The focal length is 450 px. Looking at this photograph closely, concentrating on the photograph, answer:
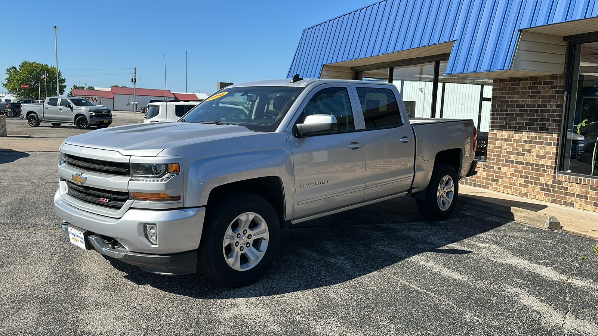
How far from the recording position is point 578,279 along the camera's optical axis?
4.59m

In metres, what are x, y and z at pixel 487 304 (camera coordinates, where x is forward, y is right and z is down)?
(3.94, 1.64, 1.19)

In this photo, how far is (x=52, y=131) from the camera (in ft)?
80.1

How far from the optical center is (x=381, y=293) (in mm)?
4098

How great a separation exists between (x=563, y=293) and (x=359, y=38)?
351 inches

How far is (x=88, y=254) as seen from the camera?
16.4 ft

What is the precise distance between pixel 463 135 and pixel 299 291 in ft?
13.7

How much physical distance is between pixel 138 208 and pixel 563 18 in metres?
6.54

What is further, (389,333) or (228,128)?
(228,128)

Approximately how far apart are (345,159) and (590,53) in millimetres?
5636

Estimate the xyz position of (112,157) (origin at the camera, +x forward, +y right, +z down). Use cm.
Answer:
(373, -154, -9)

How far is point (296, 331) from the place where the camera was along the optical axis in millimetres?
3391

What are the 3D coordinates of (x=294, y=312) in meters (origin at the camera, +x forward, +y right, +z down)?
(3.70, -0.04, 1.18)

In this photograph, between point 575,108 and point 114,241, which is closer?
point 114,241

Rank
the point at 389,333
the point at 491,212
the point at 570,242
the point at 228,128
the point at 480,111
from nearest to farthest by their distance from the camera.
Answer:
the point at 389,333 < the point at 228,128 < the point at 570,242 < the point at 491,212 < the point at 480,111

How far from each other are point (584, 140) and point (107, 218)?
7.80 m

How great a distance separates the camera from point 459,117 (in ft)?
36.4

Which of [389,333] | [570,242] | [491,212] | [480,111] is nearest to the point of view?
[389,333]

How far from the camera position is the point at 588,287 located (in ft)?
14.4

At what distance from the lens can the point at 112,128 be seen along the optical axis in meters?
4.71

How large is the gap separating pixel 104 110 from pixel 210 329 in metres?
27.4

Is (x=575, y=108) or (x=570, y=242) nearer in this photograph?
(x=570, y=242)

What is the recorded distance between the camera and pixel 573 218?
23.3 ft
